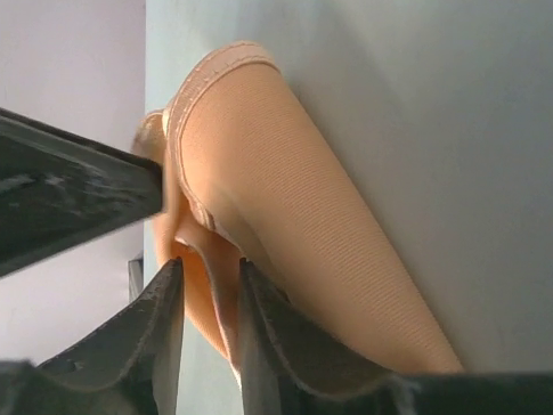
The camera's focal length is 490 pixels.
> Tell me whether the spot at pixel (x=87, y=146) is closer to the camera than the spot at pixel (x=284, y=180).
No.
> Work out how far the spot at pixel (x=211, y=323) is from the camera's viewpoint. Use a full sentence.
The distance from the camera to the spot at pixel (x=211, y=323) is 0.147 meters.
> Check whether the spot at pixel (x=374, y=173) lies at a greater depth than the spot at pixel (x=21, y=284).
No.
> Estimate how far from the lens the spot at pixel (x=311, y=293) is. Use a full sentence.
The range from the camera to the spot at pixel (x=311, y=293) is 0.103 meters.
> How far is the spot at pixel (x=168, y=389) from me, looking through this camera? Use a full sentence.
The spot at pixel (x=168, y=389) has a depth from the camera of 0.112 meters.
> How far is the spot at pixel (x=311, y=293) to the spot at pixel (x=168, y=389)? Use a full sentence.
The segment joining the spot at pixel (x=311, y=293) and the spot at pixel (x=168, y=389) has a length of 0.041 meters.
